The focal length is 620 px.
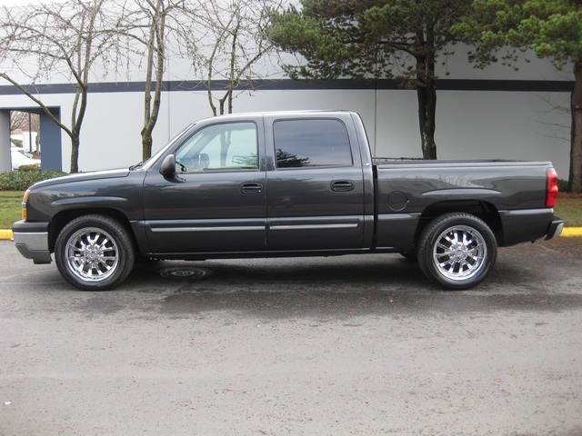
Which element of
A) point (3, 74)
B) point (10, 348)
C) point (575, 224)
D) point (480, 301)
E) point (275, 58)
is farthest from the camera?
point (275, 58)

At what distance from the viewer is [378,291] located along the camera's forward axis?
6766 mm

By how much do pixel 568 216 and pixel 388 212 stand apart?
6.51 m

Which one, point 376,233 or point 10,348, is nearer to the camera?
point 10,348

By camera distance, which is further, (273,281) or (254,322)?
(273,281)

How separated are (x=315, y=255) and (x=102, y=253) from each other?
7.59ft

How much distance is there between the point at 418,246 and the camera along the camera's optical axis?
674 cm

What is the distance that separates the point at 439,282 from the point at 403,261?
1763 millimetres

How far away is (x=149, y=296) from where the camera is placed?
21.6 ft

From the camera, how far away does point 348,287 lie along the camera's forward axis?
22.8 feet

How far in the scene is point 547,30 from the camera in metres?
11.4

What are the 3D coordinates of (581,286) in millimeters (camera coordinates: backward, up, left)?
(-6938, -769, -3255)

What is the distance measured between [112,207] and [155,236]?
1.83 feet

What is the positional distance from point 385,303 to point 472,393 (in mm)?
2212

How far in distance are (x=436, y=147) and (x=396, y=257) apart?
9.35 metres

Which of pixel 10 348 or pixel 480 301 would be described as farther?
pixel 480 301

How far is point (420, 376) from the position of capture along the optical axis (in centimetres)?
438

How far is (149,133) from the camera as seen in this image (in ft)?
45.4

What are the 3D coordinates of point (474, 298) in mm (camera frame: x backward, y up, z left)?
(-6430, -836, -1903)

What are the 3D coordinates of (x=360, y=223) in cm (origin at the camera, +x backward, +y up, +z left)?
(-658, -6, -74)

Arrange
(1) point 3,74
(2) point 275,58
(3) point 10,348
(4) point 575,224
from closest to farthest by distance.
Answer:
(3) point 10,348, (4) point 575,224, (1) point 3,74, (2) point 275,58

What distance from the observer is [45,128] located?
2094 cm

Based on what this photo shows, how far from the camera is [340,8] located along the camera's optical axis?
1404cm
